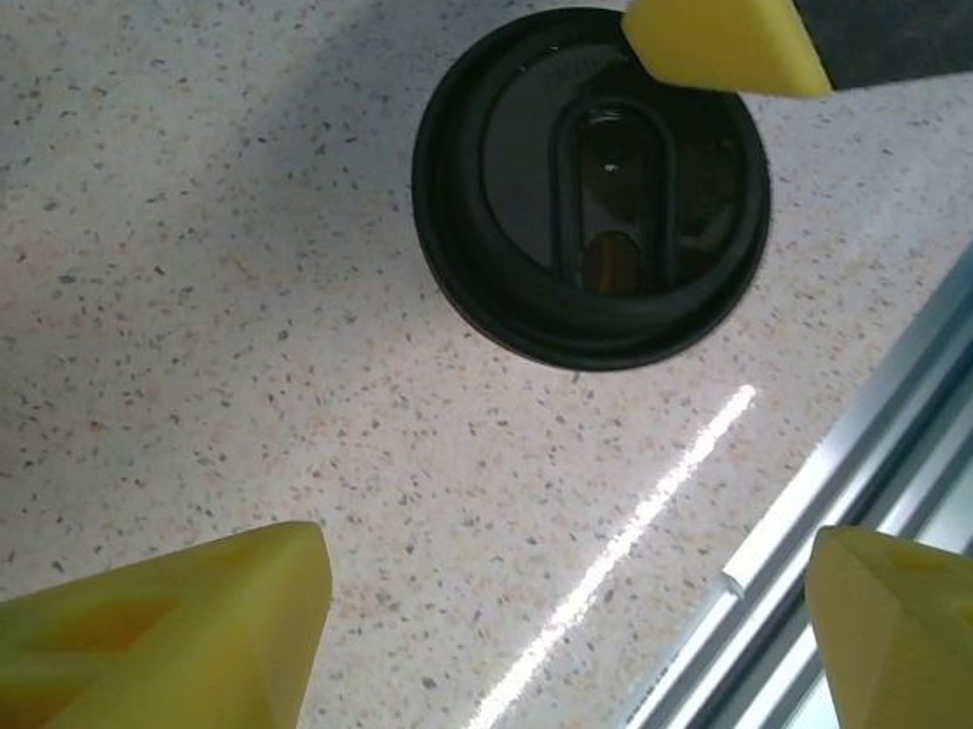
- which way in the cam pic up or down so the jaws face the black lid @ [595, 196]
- Up
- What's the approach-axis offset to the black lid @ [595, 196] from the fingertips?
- 7.4cm
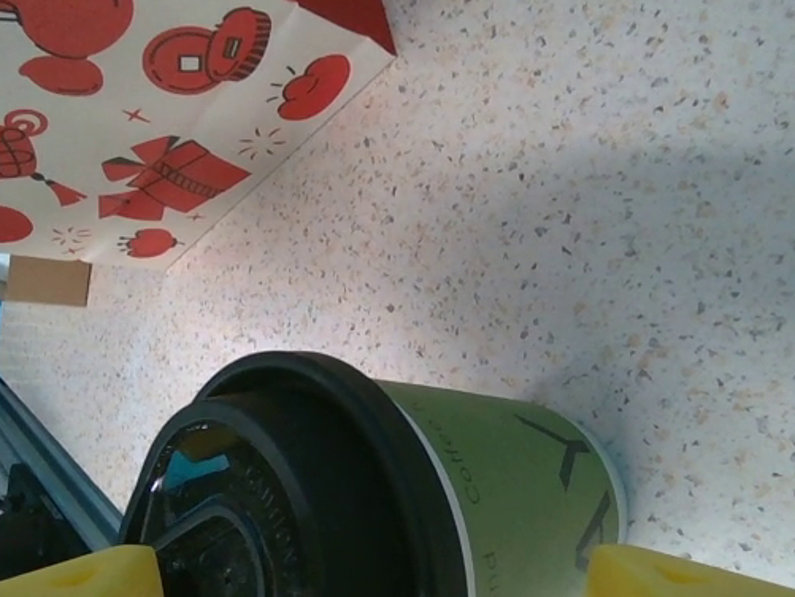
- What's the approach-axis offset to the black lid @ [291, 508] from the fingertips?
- 0.9cm
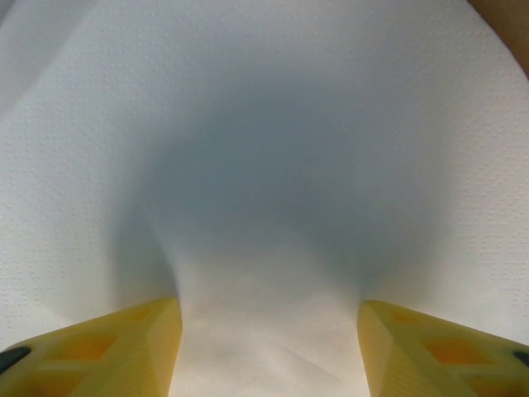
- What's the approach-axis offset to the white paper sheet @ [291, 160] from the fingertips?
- 1.6cm
